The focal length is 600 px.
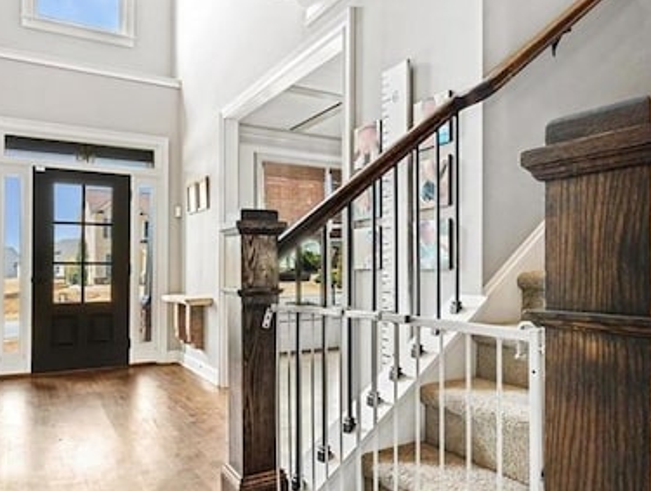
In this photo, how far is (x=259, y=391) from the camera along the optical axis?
1785 millimetres

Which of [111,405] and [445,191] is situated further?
[111,405]

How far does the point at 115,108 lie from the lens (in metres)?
6.26

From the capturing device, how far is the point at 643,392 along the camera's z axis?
602 millimetres

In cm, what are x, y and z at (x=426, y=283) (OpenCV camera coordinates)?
(44, 17, 258)

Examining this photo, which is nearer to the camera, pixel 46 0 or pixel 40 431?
pixel 40 431

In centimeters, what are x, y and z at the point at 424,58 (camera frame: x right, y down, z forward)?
(44, -82, 264)

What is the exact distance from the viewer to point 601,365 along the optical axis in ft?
2.12

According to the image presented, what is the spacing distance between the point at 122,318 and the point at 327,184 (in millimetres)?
2596

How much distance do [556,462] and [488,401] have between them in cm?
114

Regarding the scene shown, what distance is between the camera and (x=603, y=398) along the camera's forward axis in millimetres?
642

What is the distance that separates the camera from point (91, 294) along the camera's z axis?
605cm

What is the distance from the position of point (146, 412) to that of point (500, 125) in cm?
314

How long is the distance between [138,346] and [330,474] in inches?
189

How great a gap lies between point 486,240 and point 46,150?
505 centimetres

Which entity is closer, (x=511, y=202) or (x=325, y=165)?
(x=511, y=202)

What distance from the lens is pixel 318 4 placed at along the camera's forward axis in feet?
11.5

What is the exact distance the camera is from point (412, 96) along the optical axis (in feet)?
8.79

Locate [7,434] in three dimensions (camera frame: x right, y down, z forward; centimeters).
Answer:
(-188, 114, 371)

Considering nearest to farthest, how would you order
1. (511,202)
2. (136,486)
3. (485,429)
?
(485,429) < (511,202) < (136,486)

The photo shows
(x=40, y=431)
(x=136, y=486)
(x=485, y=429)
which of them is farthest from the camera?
(x=40, y=431)

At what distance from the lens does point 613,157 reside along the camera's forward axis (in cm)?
63

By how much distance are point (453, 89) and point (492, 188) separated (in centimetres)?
46
